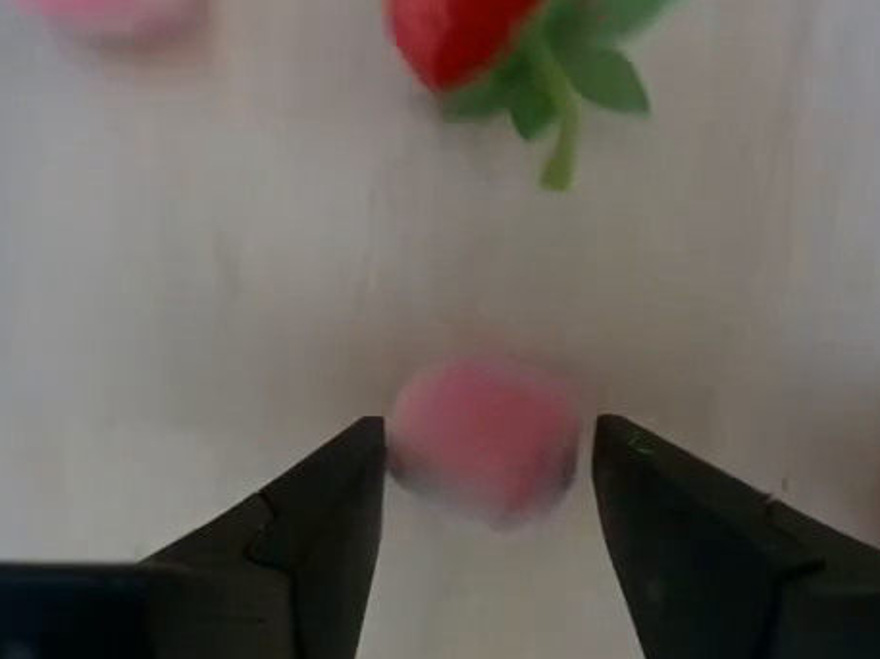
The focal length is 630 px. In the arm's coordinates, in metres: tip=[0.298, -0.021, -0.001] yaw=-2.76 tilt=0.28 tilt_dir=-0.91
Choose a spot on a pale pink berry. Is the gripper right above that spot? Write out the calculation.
Pale pink berry: pixel (484, 432)
Going straight down, the gripper lands at: (475, 446)
Offset right in the image ≈ 0.001 m
Offset up in the image ≈ 0.003 m
Image right, in the arm's axes = (cos(yaw), sin(yaw)) = (cos(-2.76), sin(-2.76)) = (-0.928, -0.372)
Image up, in the arm's axes = (-sin(yaw), cos(yaw)) = (0.372, -0.928)
Move = offset right × image right + offset up × image up = 0.001 × (-0.928, -0.372) + 0.003 × (0.372, -0.928) = (0.000, -0.003) m
Target = tip + move = (0.298, -0.021) + (0.000, -0.003) = (0.298, -0.024) m
Length of the move = √(0.000² + (-0.003)²) = 0.003 m
Lined up (within 0.02 m)? 0.003 < 0.02, so yes
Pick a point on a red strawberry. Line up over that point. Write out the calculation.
Red strawberry: pixel (459, 24)
Going straight down, the gripper lands at: (475, 446)
Offset right in the image ≈ -0.003 m
Offset up in the image ≈ 0.065 m
Image right, in the arm's axes = (cos(yaw), sin(yaw)) = (cos(-2.76), sin(-2.76)) = (-0.928, -0.372)
Image up, in the arm's axes = (-sin(yaw), cos(yaw)) = (0.372, -0.928)
Move = offset right × image right + offset up × image up = -0.003 × (-0.928, -0.372) + 0.065 × (0.372, -0.928) = (0.027, -0.059) m
Target = tip + move = (0.298, -0.021) + (0.027, -0.059) = (0.325, -0.080) m
Length of the move = √(0.027² + (-0.059)²) = 0.065 m
Already lined up (within 0.02 m)? 0.065 ≥ 0.02, so no
